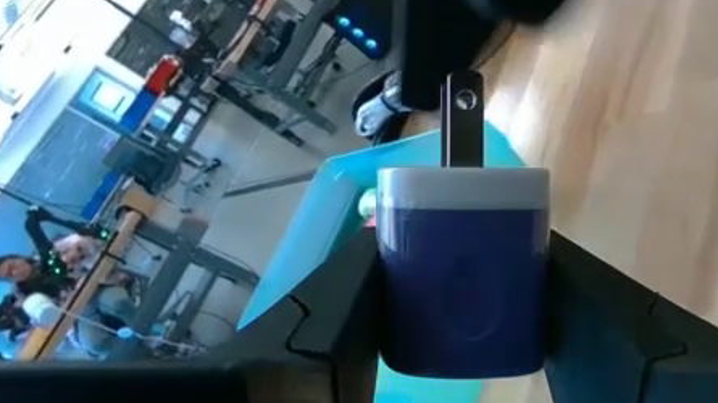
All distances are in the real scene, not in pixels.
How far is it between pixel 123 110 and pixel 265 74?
1.10 m

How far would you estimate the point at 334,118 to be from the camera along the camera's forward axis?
11.354 ft

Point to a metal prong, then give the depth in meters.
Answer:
[462,120], 0.095 meters

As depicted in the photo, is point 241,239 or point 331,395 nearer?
point 331,395

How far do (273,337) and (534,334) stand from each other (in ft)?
0.14

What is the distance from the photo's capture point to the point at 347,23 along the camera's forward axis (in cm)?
323.5

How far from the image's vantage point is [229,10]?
3.54 m

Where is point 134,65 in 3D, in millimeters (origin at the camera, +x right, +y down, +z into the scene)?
(-1540, -947, 3698)

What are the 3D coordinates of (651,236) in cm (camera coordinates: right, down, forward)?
(15.3, 1.8, 26.2)

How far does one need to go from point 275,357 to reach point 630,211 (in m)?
0.27

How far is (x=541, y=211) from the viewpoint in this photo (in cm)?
8.3

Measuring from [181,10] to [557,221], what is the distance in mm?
3885

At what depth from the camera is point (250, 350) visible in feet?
0.21

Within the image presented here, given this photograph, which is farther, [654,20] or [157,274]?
[157,274]

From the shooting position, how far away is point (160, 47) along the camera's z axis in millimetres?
3717

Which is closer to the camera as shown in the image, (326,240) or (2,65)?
(326,240)

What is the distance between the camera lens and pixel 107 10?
3.69 metres

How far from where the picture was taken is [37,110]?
3.69m
